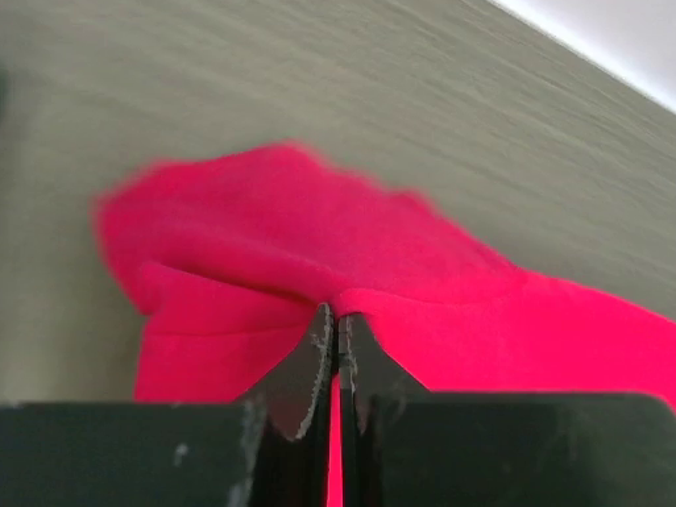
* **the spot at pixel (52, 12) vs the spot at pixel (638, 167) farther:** The spot at pixel (638, 167).
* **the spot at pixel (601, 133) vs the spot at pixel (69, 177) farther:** The spot at pixel (601, 133).
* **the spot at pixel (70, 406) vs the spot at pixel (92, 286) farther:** The spot at pixel (92, 286).
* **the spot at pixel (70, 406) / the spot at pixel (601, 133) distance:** 18.2 inches.
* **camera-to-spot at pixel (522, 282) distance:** 13.3 inches.
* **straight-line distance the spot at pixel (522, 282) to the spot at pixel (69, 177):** 10.8 inches.
